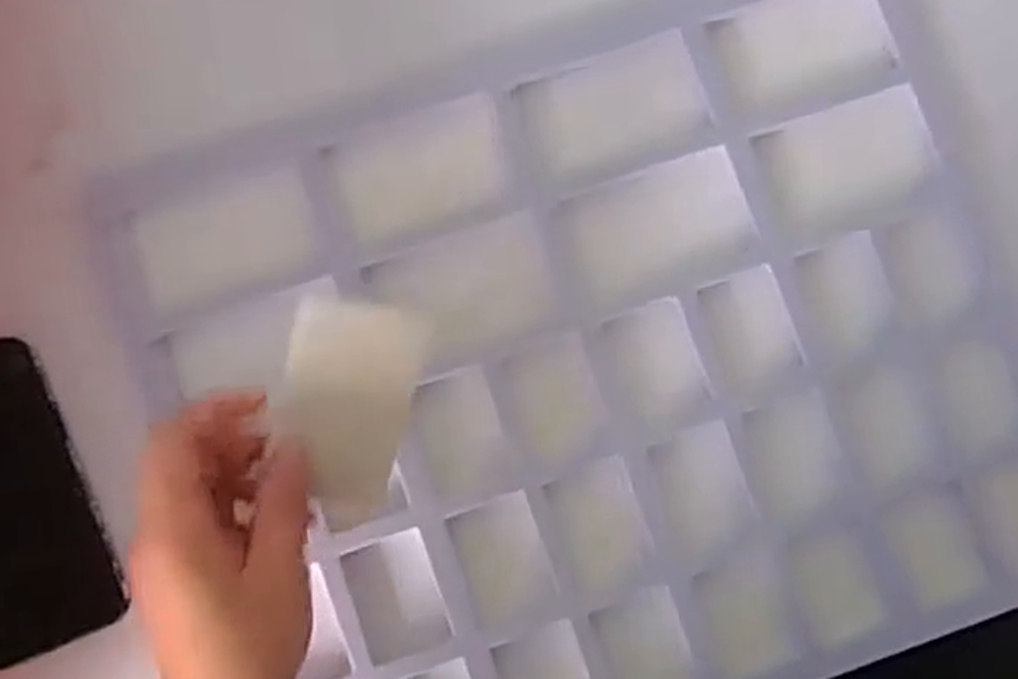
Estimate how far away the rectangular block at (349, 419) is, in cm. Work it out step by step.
Edge pixels: (390, 305), (328, 520)
True span ≈ 9.2 cm
Apparent span = √((390 - 328)² + (520 - 305)²) = 224 px
Focal length ≈ 1040 px
Depth = focal length · true span / apparent span = 1040 · 9.2 / 224 = 42.7 cm
